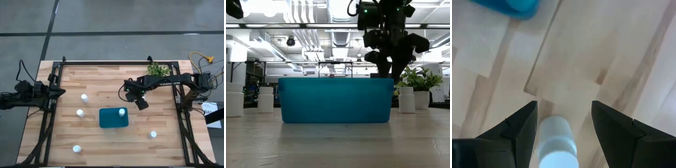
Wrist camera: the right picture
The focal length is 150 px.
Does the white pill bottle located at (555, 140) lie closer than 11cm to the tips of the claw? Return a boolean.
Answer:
True
